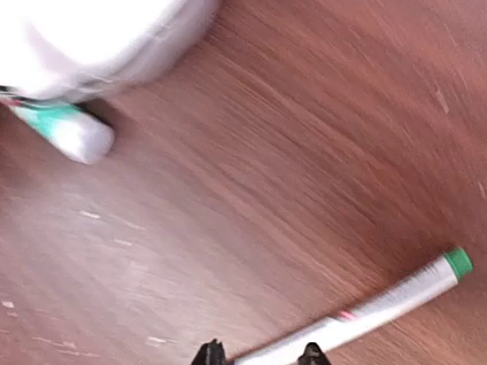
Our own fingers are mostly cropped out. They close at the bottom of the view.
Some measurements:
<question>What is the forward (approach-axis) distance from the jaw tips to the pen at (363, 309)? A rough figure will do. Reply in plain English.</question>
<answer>The forward distance from the fingertips along the gripper's pointing direction to the pen at (363, 309) is 4 centimetres.</answer>
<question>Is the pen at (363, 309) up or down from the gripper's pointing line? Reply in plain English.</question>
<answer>To aim directly at the pen at (363, 309), the end effector must shift, in its own frame, down.</answer>
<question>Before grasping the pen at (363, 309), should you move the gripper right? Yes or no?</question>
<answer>Yes.</answer>
